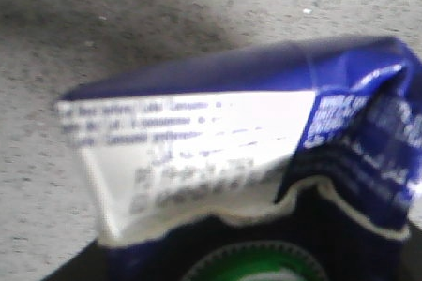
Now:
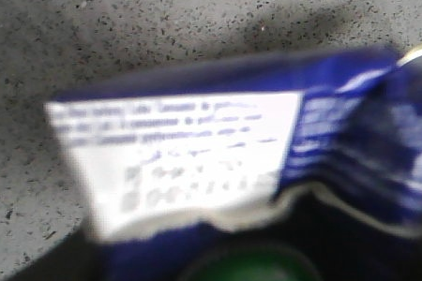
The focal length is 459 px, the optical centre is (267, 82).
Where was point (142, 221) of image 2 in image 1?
moved
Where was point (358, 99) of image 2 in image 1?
moved
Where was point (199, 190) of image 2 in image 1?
moved
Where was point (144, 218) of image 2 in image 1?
moved
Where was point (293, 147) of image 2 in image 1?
moved
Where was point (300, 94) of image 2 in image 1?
moved
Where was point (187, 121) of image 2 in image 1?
moved
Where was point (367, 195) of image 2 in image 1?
on the gripper
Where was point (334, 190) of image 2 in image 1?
on the gripper
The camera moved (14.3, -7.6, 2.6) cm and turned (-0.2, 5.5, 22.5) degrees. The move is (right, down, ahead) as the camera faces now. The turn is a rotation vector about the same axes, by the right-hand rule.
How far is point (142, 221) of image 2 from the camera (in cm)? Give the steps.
Match in image 1: it moved, so can't triangulate
Depth ≈ 7.8 cm
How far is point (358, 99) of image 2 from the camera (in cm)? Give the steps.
Match in image 1: it moved, so can't triangulate
Depth ≈ 8.2 cm
